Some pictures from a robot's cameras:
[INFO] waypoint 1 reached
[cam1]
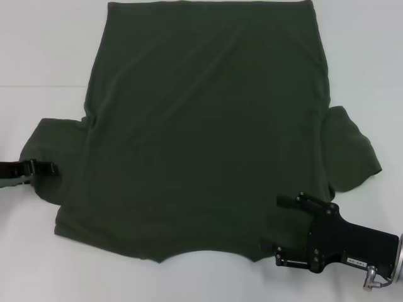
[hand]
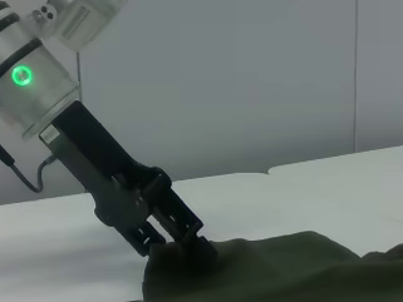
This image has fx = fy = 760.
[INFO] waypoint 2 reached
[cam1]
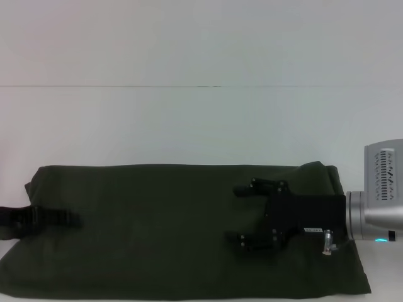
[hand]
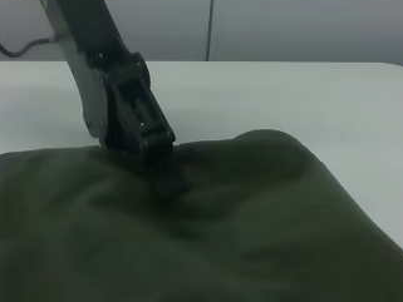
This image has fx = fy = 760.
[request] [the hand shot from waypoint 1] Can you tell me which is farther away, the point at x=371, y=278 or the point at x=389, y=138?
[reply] point at x=389, y=138
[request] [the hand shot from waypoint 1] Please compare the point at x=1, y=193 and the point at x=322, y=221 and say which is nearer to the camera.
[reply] point at x=322, y=221
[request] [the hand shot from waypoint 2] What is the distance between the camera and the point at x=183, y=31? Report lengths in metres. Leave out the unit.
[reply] 0.833
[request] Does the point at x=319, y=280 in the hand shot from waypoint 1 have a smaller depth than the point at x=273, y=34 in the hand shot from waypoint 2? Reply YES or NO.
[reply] YES
